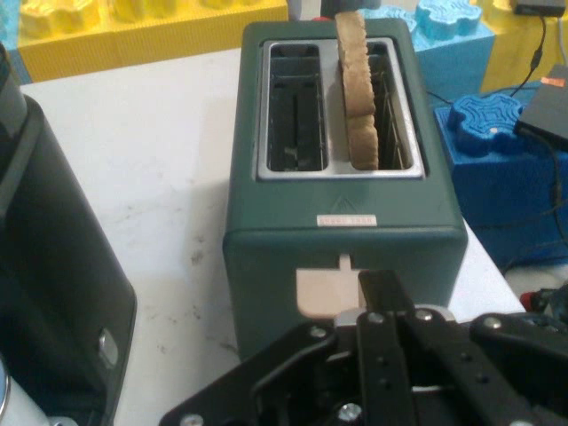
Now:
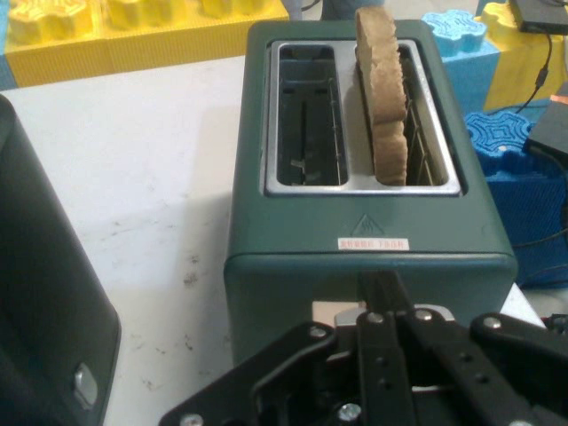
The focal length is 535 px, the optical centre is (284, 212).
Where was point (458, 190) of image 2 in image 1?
[421, 173]
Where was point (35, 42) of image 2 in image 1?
[46, 36]
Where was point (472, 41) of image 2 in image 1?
[467, 24]
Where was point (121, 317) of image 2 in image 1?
[136, 290]
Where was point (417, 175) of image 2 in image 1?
[392, 160]
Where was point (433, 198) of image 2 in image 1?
[400, 180]
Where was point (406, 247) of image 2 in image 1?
[374, 222]
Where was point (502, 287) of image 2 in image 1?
[456, 256]
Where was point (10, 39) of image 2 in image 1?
[22, 33]
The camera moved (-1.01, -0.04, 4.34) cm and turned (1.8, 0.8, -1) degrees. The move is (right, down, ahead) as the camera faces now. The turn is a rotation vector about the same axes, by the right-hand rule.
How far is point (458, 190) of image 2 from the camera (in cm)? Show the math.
In image 1: (421, 173)
Lens distortion: small
Corrected for the turn = (421, 173) rotated by (-1.8, -0.8, 1) degrees = (413, 192)
Parallax in x = 413 - 458 = -45 px
Pixels from centre = 413 - 284 = 129 px
Depth = (focal length * move right - pixels from centre * move ahead) / parallax = (535 * (-1.01) - 129 * 4.34) / (-45) = (-540.35 - 559.86) / (-45) = -1100.21 / (-45) = 24.4 cm
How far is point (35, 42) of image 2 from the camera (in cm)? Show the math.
In image 1: (46, 36)
Lens distortion: small
Corrected for the turn = (46, 36) rotated by (-1.8, -0.8, 1) degrees = (42, 49)
Parallax in x = 42 - 35 = 7 px, too small to triangulate
Depth by eye ≈ 79.7 cm
